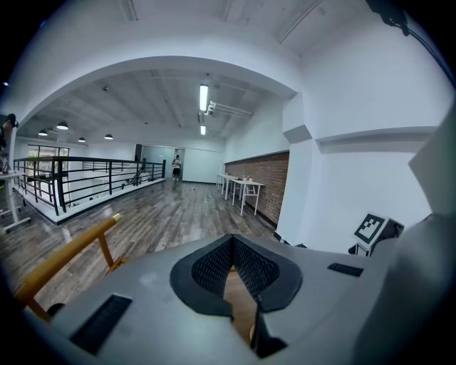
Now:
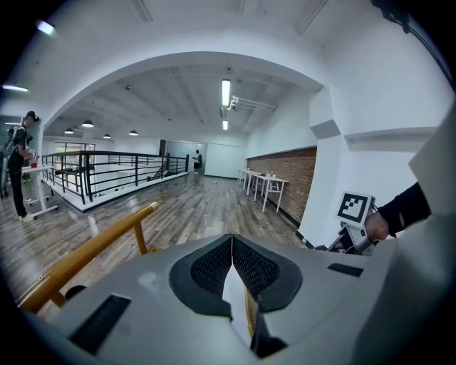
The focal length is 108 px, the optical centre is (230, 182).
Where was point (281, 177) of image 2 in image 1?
[258, 180]
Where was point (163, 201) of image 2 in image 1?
[138, 210]
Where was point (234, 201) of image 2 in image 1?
[212, 206]
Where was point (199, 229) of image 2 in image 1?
[176, 238]
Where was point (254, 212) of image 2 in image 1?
[232, 216]
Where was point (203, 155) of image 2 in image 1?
[181, 160]
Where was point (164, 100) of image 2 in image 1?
[141, 103]
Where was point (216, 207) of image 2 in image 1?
[193, 214]
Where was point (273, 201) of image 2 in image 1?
[250, 204]
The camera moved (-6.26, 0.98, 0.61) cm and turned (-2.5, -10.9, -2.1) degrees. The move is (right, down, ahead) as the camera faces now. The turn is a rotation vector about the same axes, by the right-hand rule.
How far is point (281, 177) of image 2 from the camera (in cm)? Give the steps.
Same point in image 1: (258, 180)
Lens distortion: small
Without the rotation = (258, 180) rotated by (2.5, 10.9, 2.1) degrees = (282, 176)
Disparity in x = 282 − 281 = 1 px, too small to triangulate
Depth by eye ≈ 250.5 cm
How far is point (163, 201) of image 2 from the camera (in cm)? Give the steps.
Same point in image 1: (138, 210)
Lens distortion: too large to triangulate
Depth by eye ≈ 210.1 cm
